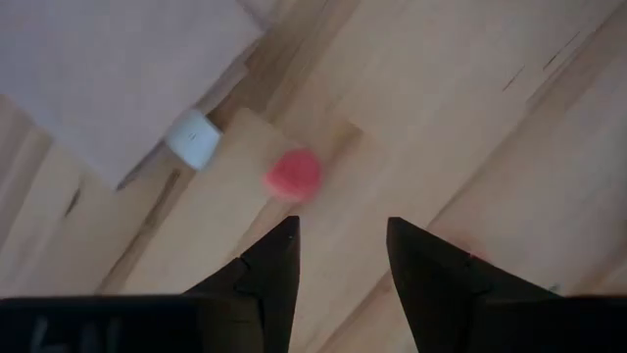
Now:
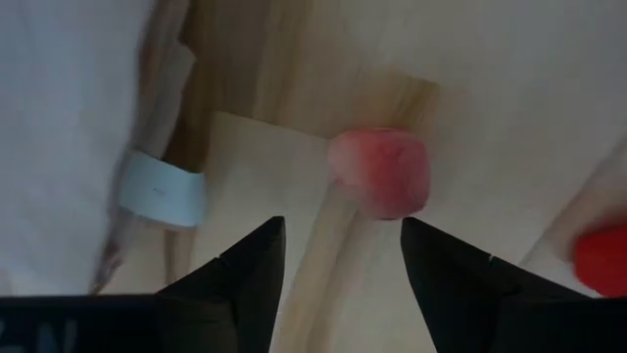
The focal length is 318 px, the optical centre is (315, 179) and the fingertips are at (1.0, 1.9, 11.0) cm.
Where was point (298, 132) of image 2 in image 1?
[279, 133]
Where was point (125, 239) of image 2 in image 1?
[147, 165]
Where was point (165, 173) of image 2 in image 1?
[202, 126]
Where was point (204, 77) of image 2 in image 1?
[244, 86]
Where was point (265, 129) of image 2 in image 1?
[264, 125]
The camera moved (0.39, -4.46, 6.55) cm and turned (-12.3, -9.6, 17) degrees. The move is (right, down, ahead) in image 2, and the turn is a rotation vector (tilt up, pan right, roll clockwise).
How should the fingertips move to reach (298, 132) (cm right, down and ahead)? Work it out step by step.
Match in image 1: (279, 133)
Lens distortion: small
Corrected for the turn = (279, 133) rotated by (12.3, 9.6, -17) degrees = (309, 67)
Parallax in y = 67 - 132 = -65 px
Pixels from centre = 67 - 179 = -112 px
Depth = (focal length * move down - pixels from centre * move ahead) / parallax = (318 * (-4.46) - (-112) * 6.55) / (-65) = (-1418.28 - (-733.6)) / (-65) = -684.68 / (-65) = 10.5 cm
Right of the camera = (x - centre x) * depth / focal length = (298 - 315) * 10.5 / 318 = -0.6 cm
Down from the camera = (y - centre y) * depth / focal length = (132 - 179) * 10.5 / 318 = -1.6 cm
Offset = (right, down, depth) - fingertips = (-0.6, -1.6, 10.5) - (1.0, 1.9, 11.0) = (-1.6, -3.5, -0.5) cm
Between the fingers? no
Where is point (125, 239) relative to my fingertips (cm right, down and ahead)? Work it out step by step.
Match in image 1: (147, 165)
Lens distortion: small
Corrected for the turn = (147, 165) rotated by (12.3, 9.6, -17) degrees = (201, 140)
Parallax in y = 140 - 239 = -99 px
Pixels from centre = 140 - 179 = -39 px
Depth = (focal length * move down - pixels from centre * move ahead) / parallax = (318 * (-4.46) - (-39) * 6.55) / (-99) = (-1418.28 - (-255.45)) / (-99) = -1162.83 / (-99) = 11.7 cm
Right of the camera = (x - centre x) * depth / focal length = (125 - 315) * 11.7 / 318 = -7.0 cm
Down from the camera = (y - centre y) * depth / focal length = (239 - 179) * 11.7 / 318 = 2.2 cm
Offset = (right, down, depth) - fingertips = (-7.0, 2.2, 11.7) - (1.0, 1.9, 11.0) = (-8.0, 0.3, 0.7) cm
Between the fingers? no
